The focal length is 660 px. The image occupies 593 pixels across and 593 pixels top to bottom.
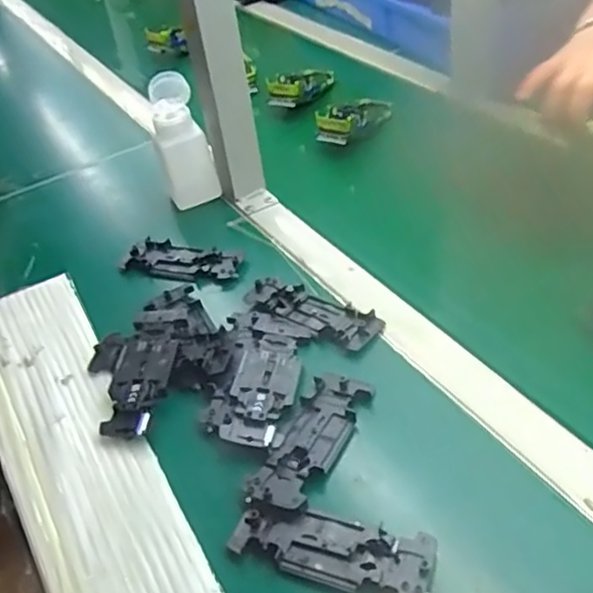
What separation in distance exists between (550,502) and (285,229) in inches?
15.25

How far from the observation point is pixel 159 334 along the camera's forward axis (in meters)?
0.557

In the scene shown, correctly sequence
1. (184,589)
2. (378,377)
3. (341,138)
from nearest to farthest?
(184,589), (378,377), (341,138)

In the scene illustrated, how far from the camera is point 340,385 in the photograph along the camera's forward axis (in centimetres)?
50.7

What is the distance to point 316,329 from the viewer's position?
563 mm

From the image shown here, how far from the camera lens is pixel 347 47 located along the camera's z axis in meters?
1.112

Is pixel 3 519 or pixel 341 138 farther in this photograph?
pixel 341 138

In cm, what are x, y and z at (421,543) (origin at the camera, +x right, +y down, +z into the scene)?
(7.7, 15.1, 39.9)

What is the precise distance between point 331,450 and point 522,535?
0.445ft

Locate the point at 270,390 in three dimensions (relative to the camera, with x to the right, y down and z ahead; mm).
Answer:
(-19, 71, 500)

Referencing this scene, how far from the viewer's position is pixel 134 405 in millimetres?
506

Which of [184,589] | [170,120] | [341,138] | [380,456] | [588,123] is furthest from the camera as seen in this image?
[341,138]

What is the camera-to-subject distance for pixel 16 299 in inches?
25.60

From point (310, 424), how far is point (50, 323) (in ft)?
0.921

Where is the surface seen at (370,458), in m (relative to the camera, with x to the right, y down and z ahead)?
(0.052, 0.113, 0.460)

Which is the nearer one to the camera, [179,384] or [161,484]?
[161,484]

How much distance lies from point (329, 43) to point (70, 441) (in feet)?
2.782

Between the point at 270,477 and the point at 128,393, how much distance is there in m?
0.140

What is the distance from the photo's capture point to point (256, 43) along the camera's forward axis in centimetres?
137.1

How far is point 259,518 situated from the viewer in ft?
1.407

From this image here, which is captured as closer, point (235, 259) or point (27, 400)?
point (27, 400)

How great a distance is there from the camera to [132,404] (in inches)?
19.91

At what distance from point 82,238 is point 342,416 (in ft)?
1.253
